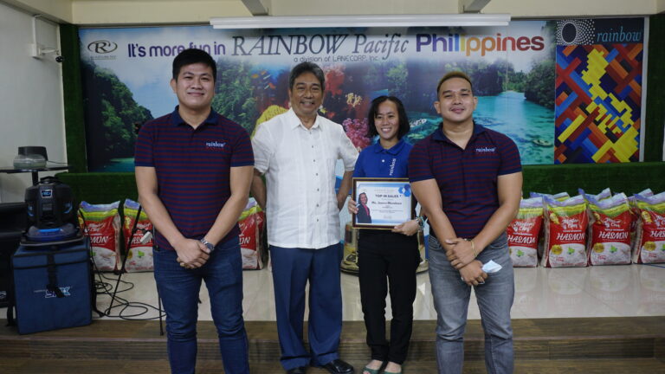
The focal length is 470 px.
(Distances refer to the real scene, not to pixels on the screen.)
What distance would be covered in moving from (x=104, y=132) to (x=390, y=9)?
135 inches

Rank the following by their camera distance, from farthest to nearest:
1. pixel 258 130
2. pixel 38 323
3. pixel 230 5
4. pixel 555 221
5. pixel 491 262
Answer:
pixel 230 5, pixel 555 221, pixel 38 323, pixel 258 130, pixel 491 262

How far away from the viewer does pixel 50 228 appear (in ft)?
9.98

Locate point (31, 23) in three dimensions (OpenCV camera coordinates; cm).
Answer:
(-295, -160, 459)

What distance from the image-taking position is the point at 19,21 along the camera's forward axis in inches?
173

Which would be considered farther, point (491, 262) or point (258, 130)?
point (258, 130)

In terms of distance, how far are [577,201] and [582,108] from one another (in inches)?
57.6

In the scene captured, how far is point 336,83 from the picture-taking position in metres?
5.11

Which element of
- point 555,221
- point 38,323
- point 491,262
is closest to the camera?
point 491,262

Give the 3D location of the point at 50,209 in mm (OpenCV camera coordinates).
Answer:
(-1853, 151, 3076)

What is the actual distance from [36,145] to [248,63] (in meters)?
2.26

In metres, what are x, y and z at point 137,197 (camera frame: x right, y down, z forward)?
(-1.96, 0.11, 4.70)

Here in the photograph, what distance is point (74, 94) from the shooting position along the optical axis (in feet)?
16.6

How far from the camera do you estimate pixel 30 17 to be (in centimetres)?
457

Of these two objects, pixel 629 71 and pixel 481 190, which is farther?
pixel 629 71

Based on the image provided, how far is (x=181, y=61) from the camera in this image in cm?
199

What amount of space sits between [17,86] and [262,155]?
3361 mm

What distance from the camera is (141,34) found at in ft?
16.7

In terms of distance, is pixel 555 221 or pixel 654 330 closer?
pixel 654 330

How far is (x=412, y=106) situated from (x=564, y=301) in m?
2.63

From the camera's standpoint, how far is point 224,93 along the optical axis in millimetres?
5109

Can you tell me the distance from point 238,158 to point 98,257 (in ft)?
9.35

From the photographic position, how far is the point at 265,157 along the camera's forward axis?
2373 millimetres
